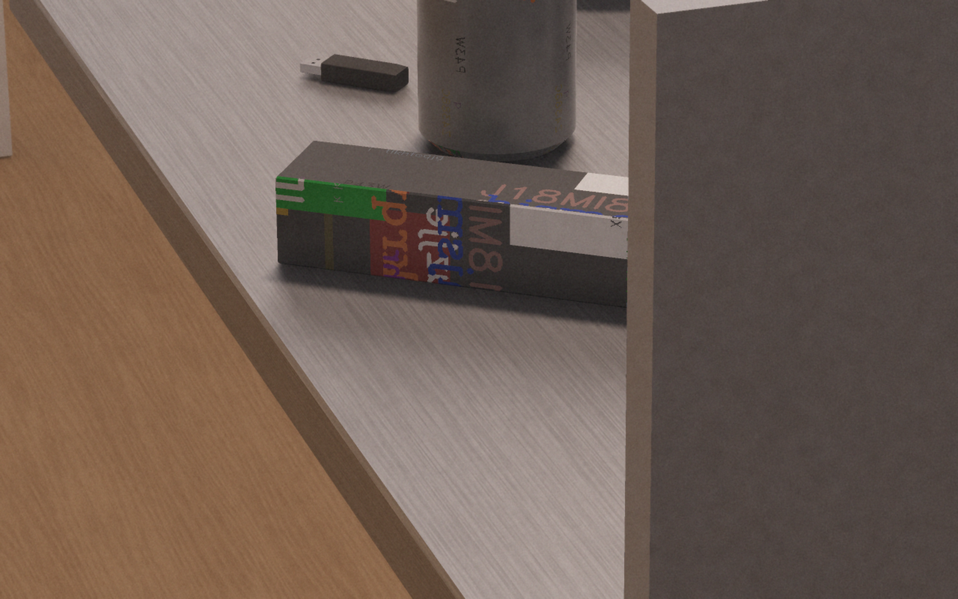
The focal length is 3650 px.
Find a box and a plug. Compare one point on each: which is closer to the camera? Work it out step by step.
Box: pixel (455, 222), depth ≈ 151.5 cm
Plug: pixel (358, 72), depth ≈ 174.1 cm
Depths: 151.5 < 174.1
Answer: box
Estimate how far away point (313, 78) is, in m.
1.756
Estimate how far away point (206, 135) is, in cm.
168.8
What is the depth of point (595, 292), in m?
1.507
